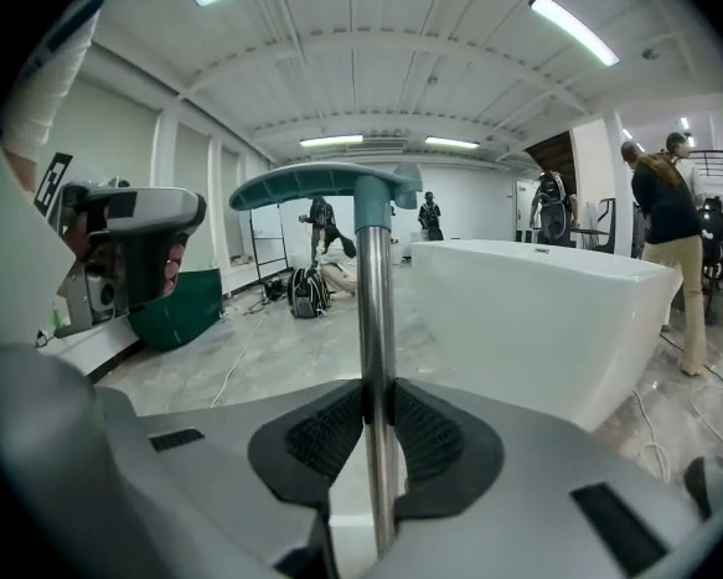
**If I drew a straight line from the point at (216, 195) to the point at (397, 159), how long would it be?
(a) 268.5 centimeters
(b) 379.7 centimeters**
b

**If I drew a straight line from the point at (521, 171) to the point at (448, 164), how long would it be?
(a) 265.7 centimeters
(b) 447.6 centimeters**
a

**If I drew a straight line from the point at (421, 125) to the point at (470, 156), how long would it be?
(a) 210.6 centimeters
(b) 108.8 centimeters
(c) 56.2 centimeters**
a

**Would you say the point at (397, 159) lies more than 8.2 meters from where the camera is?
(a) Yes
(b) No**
b

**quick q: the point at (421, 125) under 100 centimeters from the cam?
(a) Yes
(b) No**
b

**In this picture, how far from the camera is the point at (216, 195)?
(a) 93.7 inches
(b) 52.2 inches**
a

